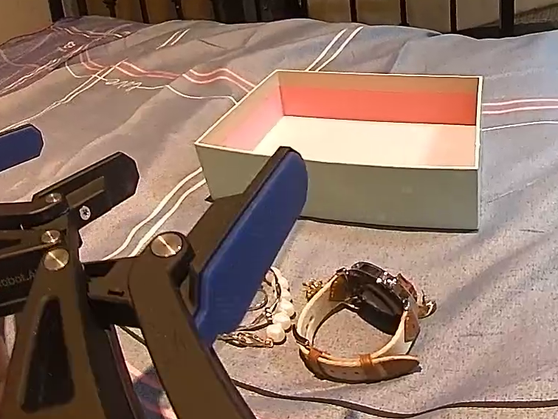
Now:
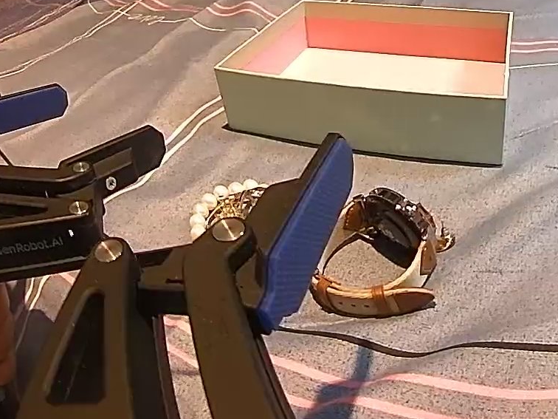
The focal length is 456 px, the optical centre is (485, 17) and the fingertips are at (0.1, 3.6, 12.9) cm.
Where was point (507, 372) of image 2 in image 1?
out of view
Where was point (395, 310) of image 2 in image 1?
[383, 375]
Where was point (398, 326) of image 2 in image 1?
[387, 390]
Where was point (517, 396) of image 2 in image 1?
out of view
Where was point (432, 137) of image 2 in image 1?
[407, 206]
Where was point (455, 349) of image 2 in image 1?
[441, 409]
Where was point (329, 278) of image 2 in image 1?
[319, 348]
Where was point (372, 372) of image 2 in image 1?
out of view
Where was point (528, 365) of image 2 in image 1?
out of view
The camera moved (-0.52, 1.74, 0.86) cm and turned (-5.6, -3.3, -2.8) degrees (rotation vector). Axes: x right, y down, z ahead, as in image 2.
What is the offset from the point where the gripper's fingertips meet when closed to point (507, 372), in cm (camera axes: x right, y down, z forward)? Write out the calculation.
In image 1: out of view, so can't triangulate
Estimated depth ≈ 12.4 cm
Right of the camera ≈ 0.8 cm
Down from the camera ≈ 12.5 cm
From the fingertips = (right, down, depth) - fingertips = (0.8, 12.5, 12.4) - (0.1, 3.6, 12.9) = (0.7, 8.9, -0.5) cm
Is that point where the fingertips would close? no
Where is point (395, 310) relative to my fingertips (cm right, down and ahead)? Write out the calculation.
In image 1: (383, 375)
Lens distortion: too large to triangulate
Estimated depth ≈ 15.5 cm
Right of the camera ≈ -3.7 cm
Down from the camera ≈ 11.9 cm
From the fingertips = (right, down, depth) - fingertips = (-3.7, 11.9, 15.5) - (0.1, 3.6, 12.9) = (-3.8, 8.3, 2.6) cm
Is that point where the fingertips would close? no
